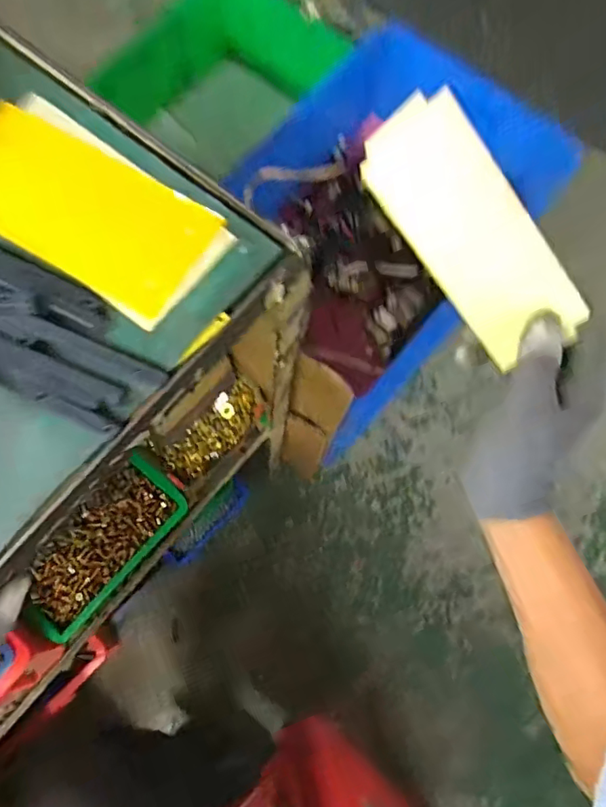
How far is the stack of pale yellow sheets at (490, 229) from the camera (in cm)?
34.3
